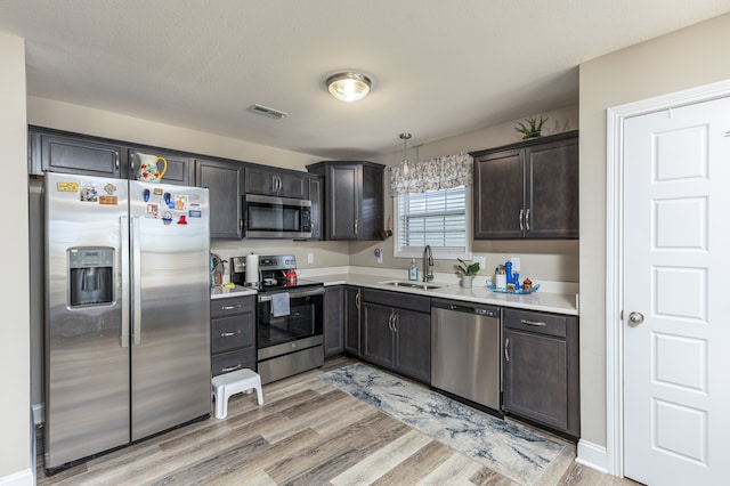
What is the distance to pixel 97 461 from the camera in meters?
2.20

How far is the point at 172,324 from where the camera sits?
2477 mm

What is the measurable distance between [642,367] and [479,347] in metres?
1.04

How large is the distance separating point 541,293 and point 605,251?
3.20 ft

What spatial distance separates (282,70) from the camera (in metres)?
2.27

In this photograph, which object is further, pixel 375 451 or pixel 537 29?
pixel 375 451

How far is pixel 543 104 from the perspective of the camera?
2848mm

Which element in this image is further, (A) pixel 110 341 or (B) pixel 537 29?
(A) pixel 110 341

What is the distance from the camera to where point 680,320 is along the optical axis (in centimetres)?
187

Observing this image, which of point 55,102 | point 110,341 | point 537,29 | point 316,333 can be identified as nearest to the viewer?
point 537,29

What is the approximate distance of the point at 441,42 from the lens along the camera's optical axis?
197cm

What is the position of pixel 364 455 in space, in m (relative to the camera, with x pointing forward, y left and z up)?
(2.27, 0.00, -1.34)

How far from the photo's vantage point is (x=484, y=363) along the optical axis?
2.77 m

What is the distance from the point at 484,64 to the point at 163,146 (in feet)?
9.25

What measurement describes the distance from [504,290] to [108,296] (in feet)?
9.76

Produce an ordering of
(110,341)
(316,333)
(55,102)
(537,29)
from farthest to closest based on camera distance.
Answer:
1. (316,333)
2. (55,102)
3. (110,341)
4. (537,29)

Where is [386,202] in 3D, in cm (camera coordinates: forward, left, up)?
(444, -26, 50)

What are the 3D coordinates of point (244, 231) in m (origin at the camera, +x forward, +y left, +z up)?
(3.45, 1.15, 0.11)

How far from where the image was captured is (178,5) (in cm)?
165

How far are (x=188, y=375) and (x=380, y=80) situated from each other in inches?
96.8

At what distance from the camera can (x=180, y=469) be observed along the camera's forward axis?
2.12m

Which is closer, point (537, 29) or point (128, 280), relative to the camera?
point (537, 29)

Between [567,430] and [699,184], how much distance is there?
1.64 meters
